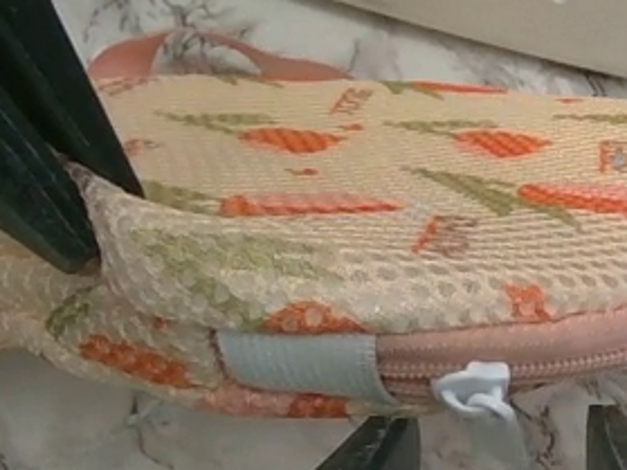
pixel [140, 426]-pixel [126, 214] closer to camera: Pixel [126, 214]
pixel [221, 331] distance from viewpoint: 5.2 in
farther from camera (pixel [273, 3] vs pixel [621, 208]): Pixel [273, 3]
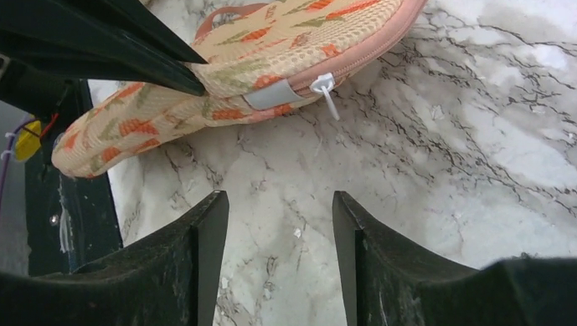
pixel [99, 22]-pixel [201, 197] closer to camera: Pixel [99, 22]
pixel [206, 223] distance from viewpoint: 4.3 in
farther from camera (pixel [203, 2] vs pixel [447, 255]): Pixel [203, 2]
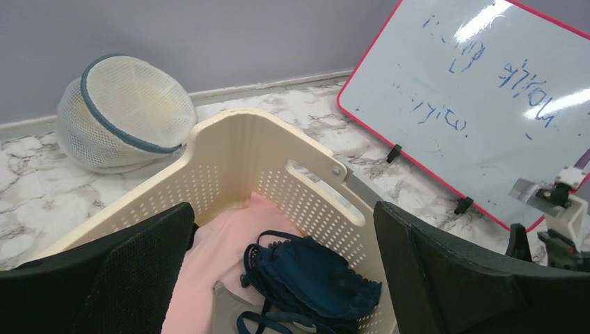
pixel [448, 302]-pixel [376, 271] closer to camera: Pixel [448, 302]
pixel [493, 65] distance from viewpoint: 19.6 in
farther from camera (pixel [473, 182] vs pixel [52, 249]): Pixel [473, 182]
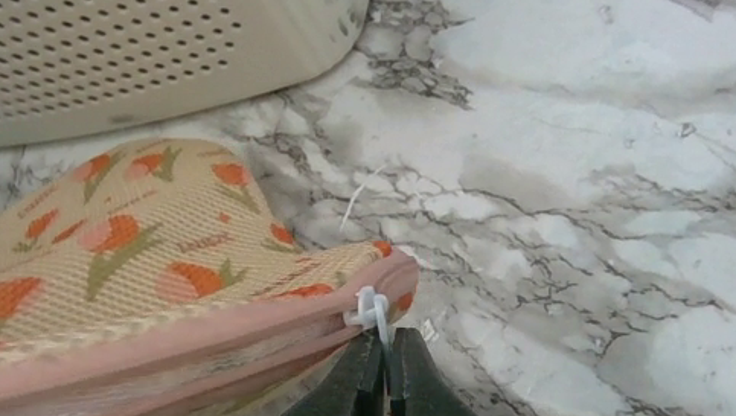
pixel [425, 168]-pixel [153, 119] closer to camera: Pixel [425, 168]
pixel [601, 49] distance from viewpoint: 12.6 in
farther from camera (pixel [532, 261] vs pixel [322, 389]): Pixel [532, 261]
